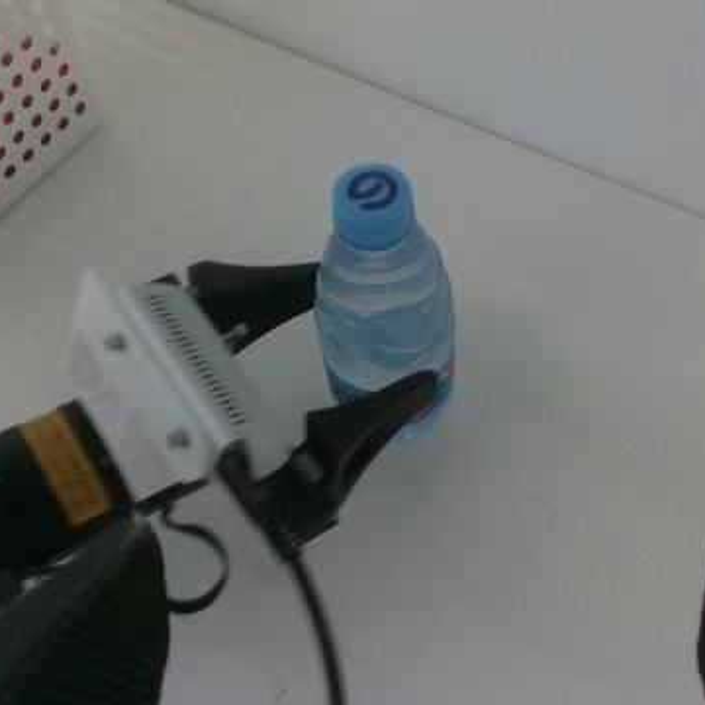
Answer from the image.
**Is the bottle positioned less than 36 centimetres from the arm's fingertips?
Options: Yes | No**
Yes

